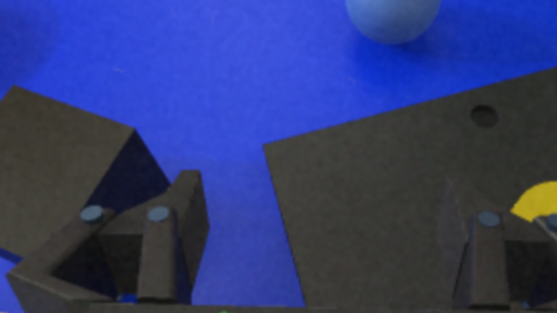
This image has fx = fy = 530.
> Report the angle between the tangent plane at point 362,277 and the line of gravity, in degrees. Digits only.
90
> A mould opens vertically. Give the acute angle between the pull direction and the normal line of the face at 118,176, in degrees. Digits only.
89
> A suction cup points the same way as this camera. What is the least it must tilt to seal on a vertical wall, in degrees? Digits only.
61
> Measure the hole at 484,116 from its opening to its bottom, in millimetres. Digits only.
5
